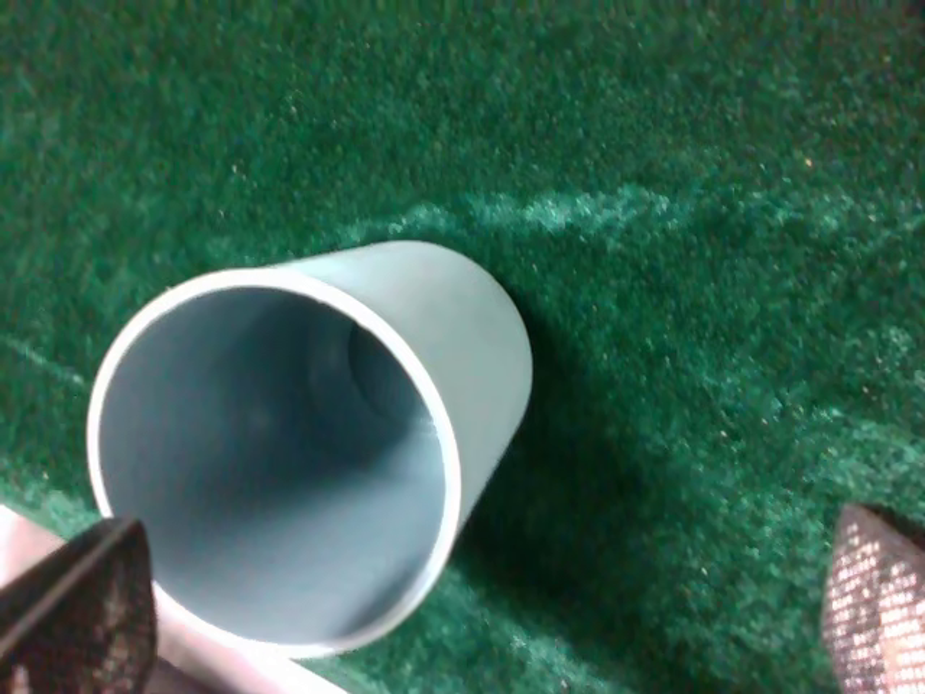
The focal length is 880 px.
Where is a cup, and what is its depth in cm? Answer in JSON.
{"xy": [291, 464], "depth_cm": 22.8}
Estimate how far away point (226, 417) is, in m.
0.206
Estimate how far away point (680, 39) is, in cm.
22.3
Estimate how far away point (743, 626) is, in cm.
25.3
